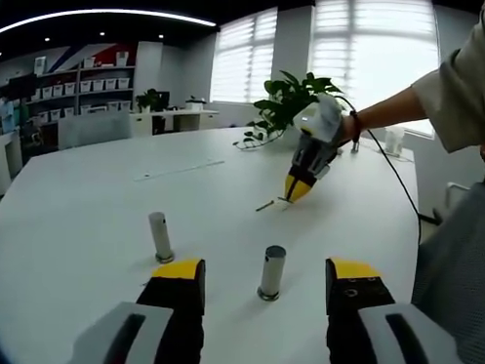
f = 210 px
Would you say the spot at pixel <159, 85> or the spot at pixel <352, 153> is farther from the camera? Reply in plain English.
=> Of the spot at pixel <159, 85> and the spot at pixel <352, 153>, the one sitting further away is the spot at pixel <159, 85>.
Can you tell me which is farther away, the spot at pixel <202, 53> or the spot at pixel <360, 91>? Reply in plain English.
=> Between the spot at pixel <202, 53> and the spot at pixel <360, 91>, the one lying at greater depth is the spot at pixel <202, 53>.
What is the Euclidean distance between the spot at pixel <417, 133> and the spot at pixel <360, 91>? A rough figure will do. Reply in plain English.
=> As the crow flies, the spot at pixel <417, 133> to the spot at pixel <360, 91> is 0.9m.
Compute the depth of the spot at pixel <417, 133> in camera coordinates. A rough figure will do. Reply in plain English.
=> Along the camera's viewing axis, the spot at pixel <417, 133> is 1.6m out.
Estimate depth: the spot at pixel <343, 73>. A rough figure will do. Reply in plain English.
=> The depth of the spot at pixel <343, 73> is 2.1m.
From this vantage point, how far off is the spot at pixel <343, 24>? A rough figure will do. Reply in plain English.
=> In camera coordinates, the spot at pixel <343, 24> has a depth of 1.9m.
